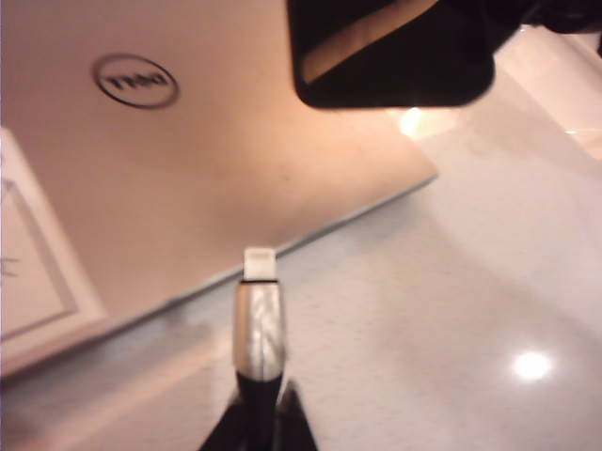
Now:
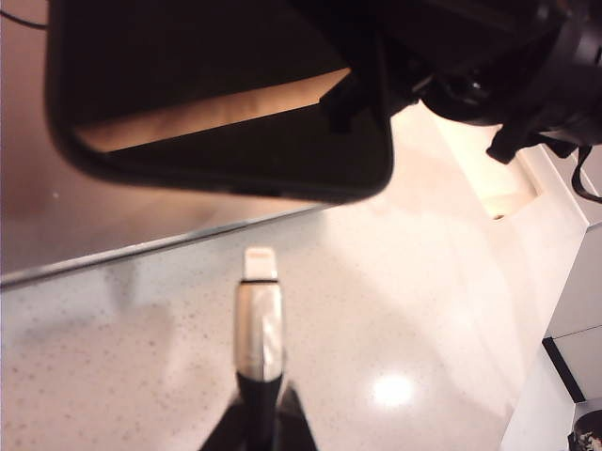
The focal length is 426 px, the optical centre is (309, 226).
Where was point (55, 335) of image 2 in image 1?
[216, 333]
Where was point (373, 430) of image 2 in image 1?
[502, 385]
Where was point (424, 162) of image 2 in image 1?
[506, 119]
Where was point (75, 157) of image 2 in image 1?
moved
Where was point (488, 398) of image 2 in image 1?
out of view
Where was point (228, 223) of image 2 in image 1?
[325, 220]
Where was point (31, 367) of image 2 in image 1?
[205, 359]
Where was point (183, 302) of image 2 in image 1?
[304, 293]
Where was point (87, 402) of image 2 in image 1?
hidden
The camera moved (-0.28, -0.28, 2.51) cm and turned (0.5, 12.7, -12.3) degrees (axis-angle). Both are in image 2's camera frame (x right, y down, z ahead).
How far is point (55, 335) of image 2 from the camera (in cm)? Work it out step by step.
Match in image 1: (216, 333)
Lens distortion: small
Corrected for the turn = (216, 333) rotated by (-0.5, -12.7, 12.3) degrees = (87, 311)
Parallax in x = 87 - 55 = 32 px
Pixels from centre = 87 - 309 = -222 px
Depth = (focal length × move right - pixels from centre × move ahead) / parallax = (426 × (-0.28) - (-222) × 2.51) / 32 = (-119.28 - (-557.22)) / 32 = 437.94 / 32 = 13.7 cm
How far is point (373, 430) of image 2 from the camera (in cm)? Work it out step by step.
Match in image 1: (502, 385)
Lens distortion: small
Corrected for the turn = (502, 385) rotated by (-0.5, -12.7, 12.3) degrees = (363, 405)
Parallax in y = 405 - 430 = -25 px
Pixels from centre = 405 - 226 = 179 px
Depth = (focal length × move down - pixels from centre × move ahead) / parallax = (426 × (-0.28) - 179 × 2.51) / (-25) = (-119.28 - 449.29) / (-25) = -568.57 / (-25) = 22.7 cm
